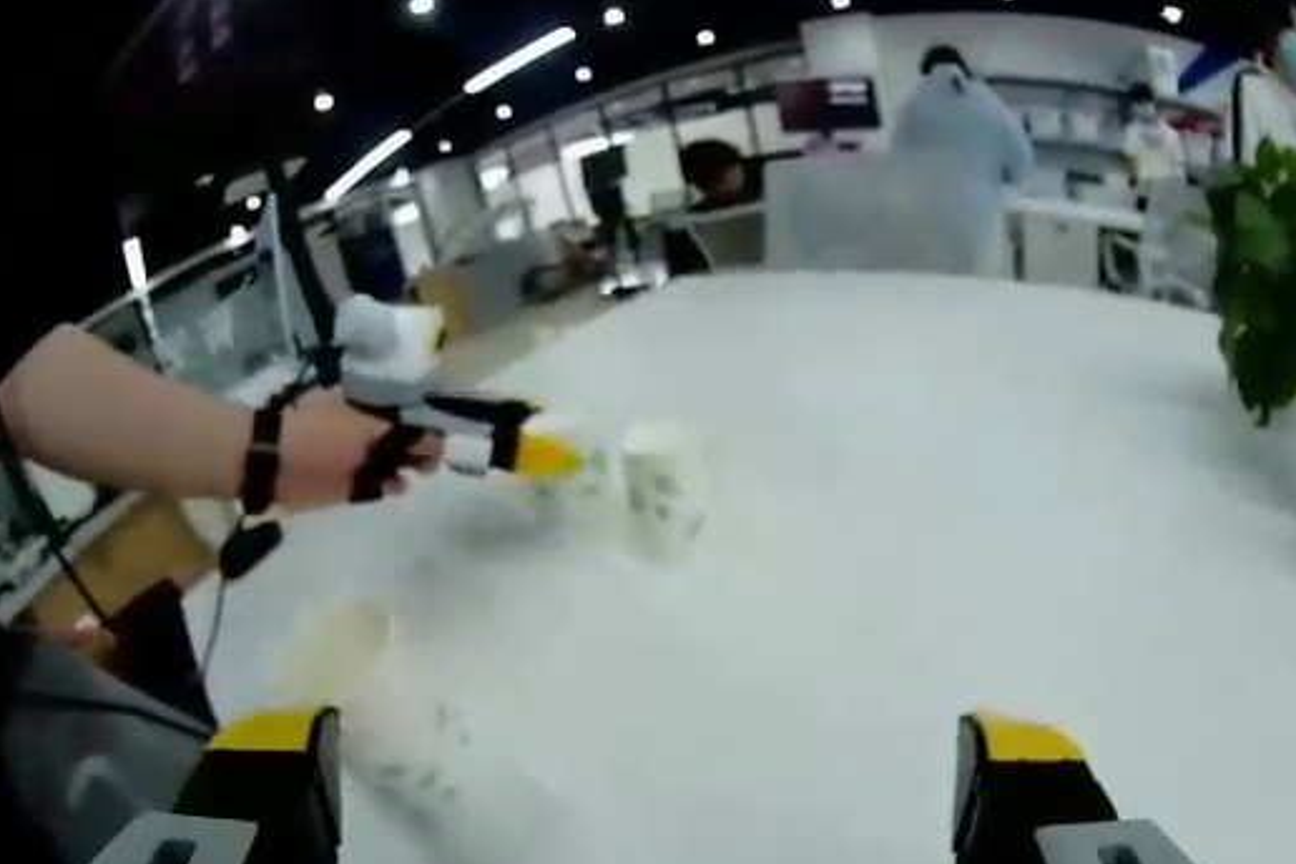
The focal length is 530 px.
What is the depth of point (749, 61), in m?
4.051
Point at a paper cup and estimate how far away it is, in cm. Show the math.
Pixel: (661, 460)
Endpoints: (661, 425), (675, 557)
Apparent size = sqrt((675 - 661)^2 + (557 - 425)^2) = 133 px
Real size: about 8.8 cm
Distance from the camera = focal length * real size / apparent size = 530 * 8.8 / 133 = 35.1 cm
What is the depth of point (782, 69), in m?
3.949
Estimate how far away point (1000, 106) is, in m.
1.450
